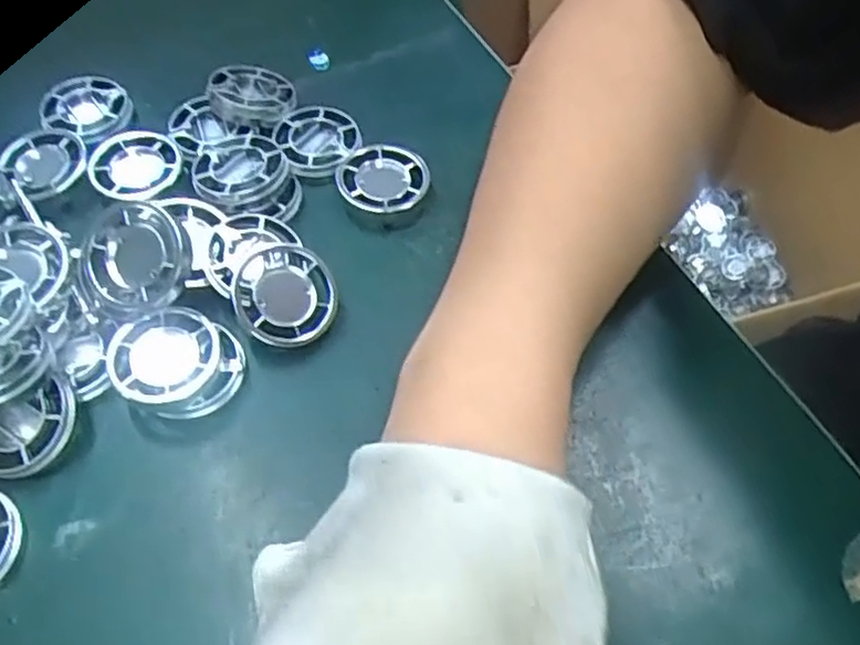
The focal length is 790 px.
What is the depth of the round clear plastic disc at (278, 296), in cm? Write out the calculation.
Endpoints: (231, 295), (338, 295)
Real size ≈ 4.0 cm
Size in the image = 338 - 231 = 107 px
Depth = focal length × real size / size in the image = 790 × 4.0 / 107 = 29.5 cm
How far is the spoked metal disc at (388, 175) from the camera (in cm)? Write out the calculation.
Endpoints: (334, 179), (431, 179)
Real size ≈ 4.1 cm
Size in the image = 431 - 334 = 97 px
Depth = focal length × real size / size in the image = 790 × 4.1 / 97 = 33.4 cm
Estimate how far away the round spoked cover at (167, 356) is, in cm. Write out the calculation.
Endpoints: (106, 363), (246, 363)
Real size ≈ 5.0 cm
Size in the image = 246 - 106 = 140 px
Depth = focal length × real size / size in the image = 790 × 5.0 / 140 = 28.2 cm
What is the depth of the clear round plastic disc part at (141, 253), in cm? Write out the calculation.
Endpoints: (131, 201), (131, 318)
Real size ≈ 4.2 cm
Size in the image = 318 - 201 = 117 px
Depth = focal length × real size / size in the image = 790 × 4.2 / 117 = 28.4 cm
